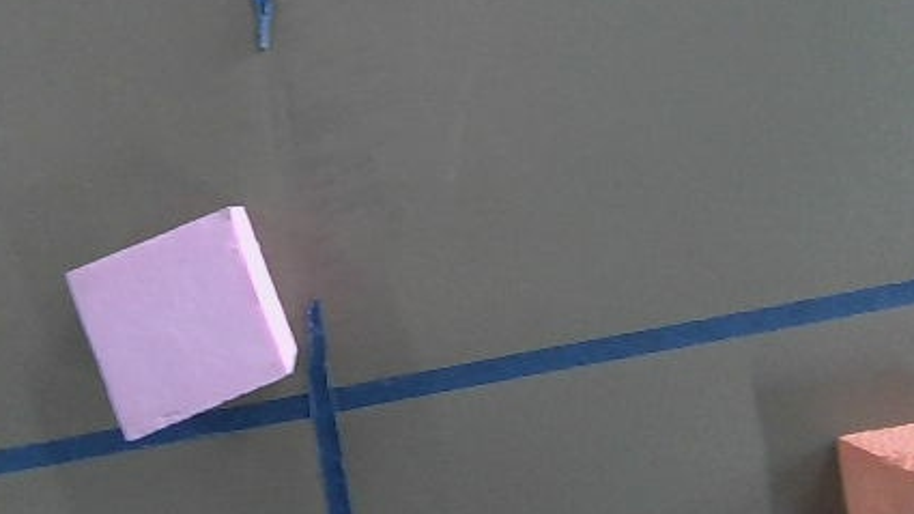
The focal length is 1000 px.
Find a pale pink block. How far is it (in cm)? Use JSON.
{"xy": [181, 312], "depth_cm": 34.5}
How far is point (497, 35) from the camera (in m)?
0.417
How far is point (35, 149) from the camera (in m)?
0.406
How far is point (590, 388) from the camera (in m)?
0.407
